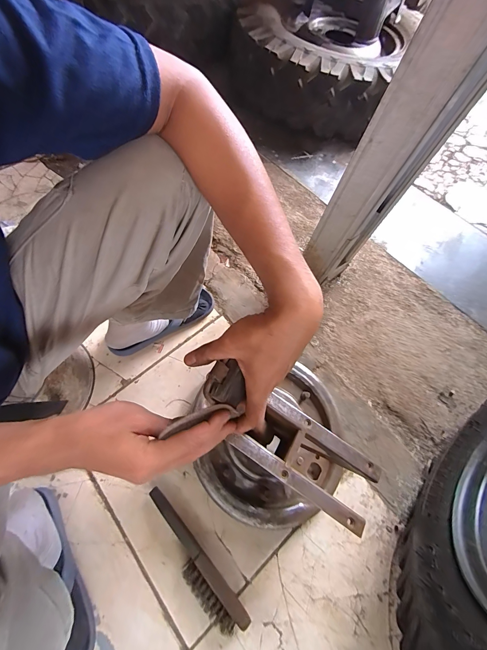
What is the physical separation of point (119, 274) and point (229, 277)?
45.7cm

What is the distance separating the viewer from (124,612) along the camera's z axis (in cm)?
49.6

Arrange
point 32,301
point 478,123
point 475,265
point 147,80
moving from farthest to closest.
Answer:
point 478,123 > point 475,265 > point 32,301 > point 147,80

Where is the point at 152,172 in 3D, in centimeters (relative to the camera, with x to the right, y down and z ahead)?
(-8.6, -14.3, 24.3)

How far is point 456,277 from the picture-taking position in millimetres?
854

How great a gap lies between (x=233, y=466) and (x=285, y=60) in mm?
1122

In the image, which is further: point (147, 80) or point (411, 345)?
point (411, 345)

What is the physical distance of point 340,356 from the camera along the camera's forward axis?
717 mm

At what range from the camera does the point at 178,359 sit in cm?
64.9

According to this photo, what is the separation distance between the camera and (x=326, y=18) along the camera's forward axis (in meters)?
1.04

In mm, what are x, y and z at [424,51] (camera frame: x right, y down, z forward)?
(198, -308, 311)

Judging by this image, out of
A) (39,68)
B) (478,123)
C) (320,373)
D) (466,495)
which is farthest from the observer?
(478,123)

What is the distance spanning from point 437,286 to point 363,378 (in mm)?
359

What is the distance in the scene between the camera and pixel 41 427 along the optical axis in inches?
9.81

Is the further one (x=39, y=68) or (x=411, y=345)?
(x=411, y=345)

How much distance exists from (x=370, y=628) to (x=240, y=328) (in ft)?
1.95

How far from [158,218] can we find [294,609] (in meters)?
0.65

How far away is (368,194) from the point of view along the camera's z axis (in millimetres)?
479

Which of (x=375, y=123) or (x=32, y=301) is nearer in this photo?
(x=32, y=301)

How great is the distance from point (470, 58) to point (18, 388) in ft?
2.13

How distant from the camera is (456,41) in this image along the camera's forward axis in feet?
0.95

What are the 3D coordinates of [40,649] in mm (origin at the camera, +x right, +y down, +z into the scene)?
(-215, 329, 316)

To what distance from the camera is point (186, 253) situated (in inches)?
13.77
